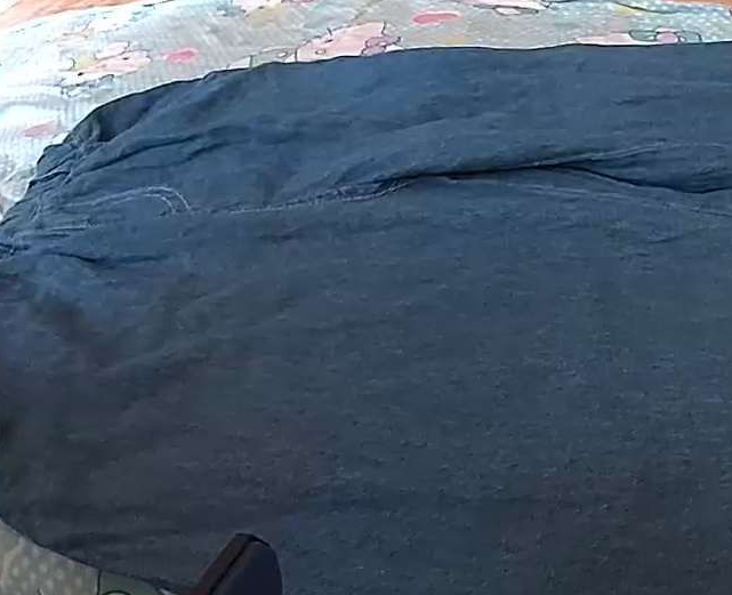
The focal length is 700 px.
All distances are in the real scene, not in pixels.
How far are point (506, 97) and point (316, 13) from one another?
27.5 cm

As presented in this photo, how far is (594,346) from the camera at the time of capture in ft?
0.705

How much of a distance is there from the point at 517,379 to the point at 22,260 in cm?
24.8

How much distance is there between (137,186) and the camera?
354 millimetres

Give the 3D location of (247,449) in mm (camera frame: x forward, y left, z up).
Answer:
(218, 39, -47)

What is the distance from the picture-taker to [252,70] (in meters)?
0.429

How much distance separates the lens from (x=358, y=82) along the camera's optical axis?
0.404 meters

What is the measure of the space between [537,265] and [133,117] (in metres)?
0.300

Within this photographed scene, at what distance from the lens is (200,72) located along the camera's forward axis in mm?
514

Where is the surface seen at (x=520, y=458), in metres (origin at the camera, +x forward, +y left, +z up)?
(0.192, -0.043, -0.046)

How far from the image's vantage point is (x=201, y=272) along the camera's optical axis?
28.8 centimetres

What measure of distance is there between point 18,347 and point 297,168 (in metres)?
0.155

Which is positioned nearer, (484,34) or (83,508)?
(83,508)

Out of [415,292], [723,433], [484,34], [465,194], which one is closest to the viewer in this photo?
[723,433]

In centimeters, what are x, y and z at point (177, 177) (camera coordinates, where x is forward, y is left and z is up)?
(35.2, 10.0, 6.1)

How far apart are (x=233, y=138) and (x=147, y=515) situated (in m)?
0.218

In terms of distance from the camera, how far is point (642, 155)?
0.286 m

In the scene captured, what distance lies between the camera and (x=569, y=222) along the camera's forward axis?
26.2 cm

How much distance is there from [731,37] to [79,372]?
456mm

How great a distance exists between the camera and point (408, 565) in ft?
0.589

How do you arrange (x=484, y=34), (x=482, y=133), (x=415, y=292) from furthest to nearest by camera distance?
(x=484, y=34), (x=482, y=133), (x=415, y=292)

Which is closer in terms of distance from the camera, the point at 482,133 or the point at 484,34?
the point at 482,133

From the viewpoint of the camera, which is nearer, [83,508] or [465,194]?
[83,508]
